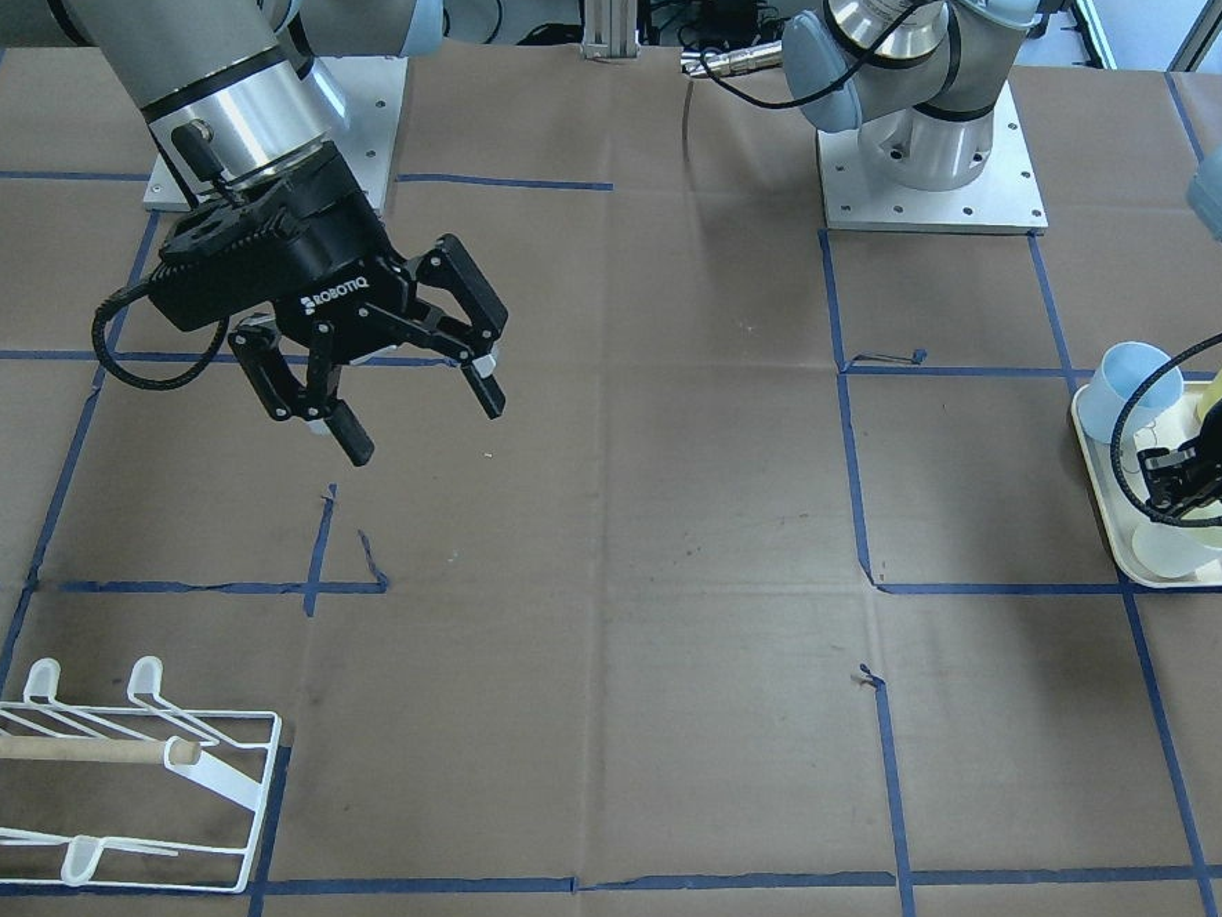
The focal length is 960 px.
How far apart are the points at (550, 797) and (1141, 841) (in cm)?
47.2
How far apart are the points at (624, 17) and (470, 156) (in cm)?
25.5
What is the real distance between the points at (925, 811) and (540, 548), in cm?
39.3
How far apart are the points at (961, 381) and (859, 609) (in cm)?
28.0
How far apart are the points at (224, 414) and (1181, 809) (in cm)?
91.6
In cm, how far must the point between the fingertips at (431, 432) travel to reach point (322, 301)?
9.9
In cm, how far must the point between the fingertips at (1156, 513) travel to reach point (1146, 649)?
12.3
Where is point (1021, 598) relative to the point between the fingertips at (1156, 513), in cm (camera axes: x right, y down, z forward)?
-10.8, 7.9, 2.8
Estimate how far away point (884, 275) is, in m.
1.047
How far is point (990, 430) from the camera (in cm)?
95.4
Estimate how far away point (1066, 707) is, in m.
0.825
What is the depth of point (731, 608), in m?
0.849
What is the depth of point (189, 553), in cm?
85.6
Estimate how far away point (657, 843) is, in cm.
74.8
